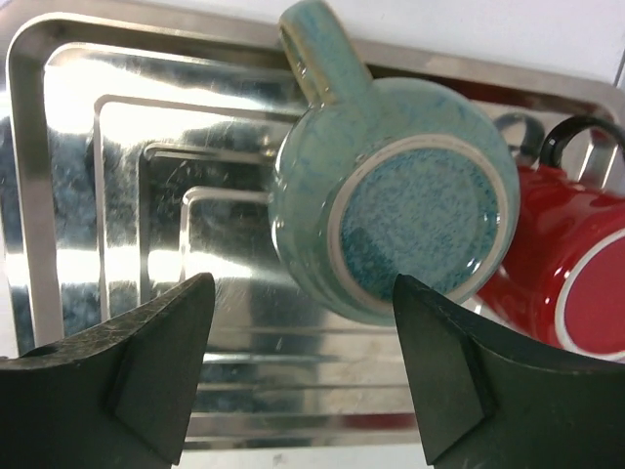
Are the camera and the point at (x=529, y=148) less than 5 in apart?
No.

Please tell me the depth of the red mug at pixel (x=562, y=244) as seen from the camera. Use a full sentence.
Seen from the camera, the red mug at pixel (x=562, y=244) lies at a depth of 6 in.

At what distance from the camera does the point at (x=594, y=309) appear? Use a full sentence.
Relative to the camera, the point at (x=594, y=309) sits at a depth of 7 in.

What depth does the camera see the teal mug at pixel (x=395, y=195) at? Use a full sentence.
The camera's distance to the teal mug at pixel (x=395, y=195) comes out to 5 in.

Please tell me the depth of the point at (x=506, y=85) as seen from the camera. Use a full sentence.
Looking through the camera, the point at (x=506, y=85) is about 8 in away.

What depth does the camera see the tray at pixel (x=128, y=147) at? Use a full sentence.
Along the camera's viewing axis, the tray at pixel (x=128, y=147) is 8 in out.

